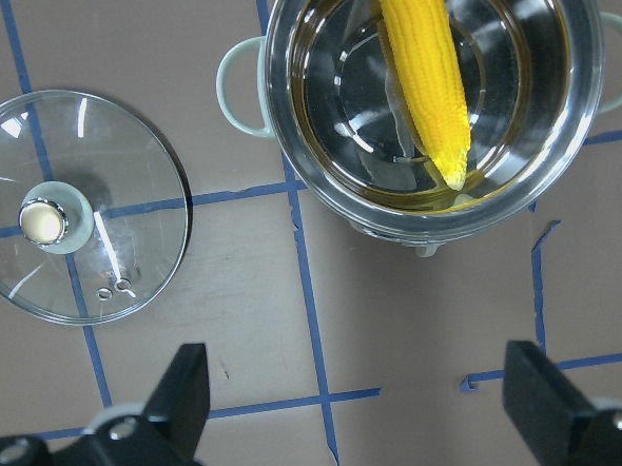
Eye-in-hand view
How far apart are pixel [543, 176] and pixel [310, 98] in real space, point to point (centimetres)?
Just about 19.7 cm.
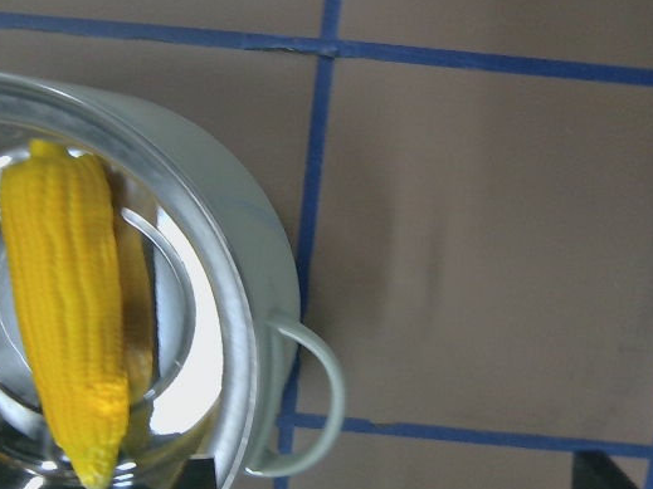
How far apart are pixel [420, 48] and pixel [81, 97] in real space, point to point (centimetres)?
Just about 19.9 cm.
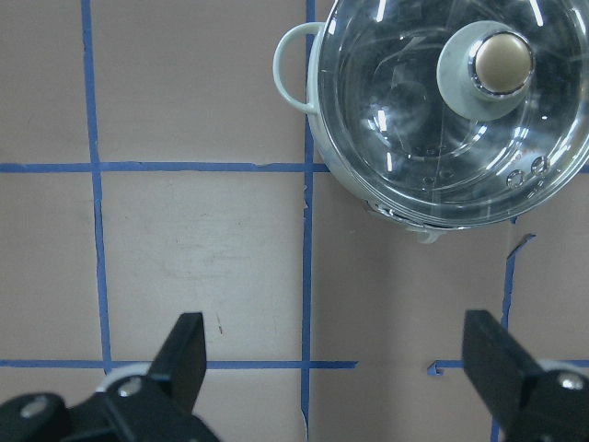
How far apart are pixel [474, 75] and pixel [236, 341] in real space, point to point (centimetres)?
Just about 37.5 cm.
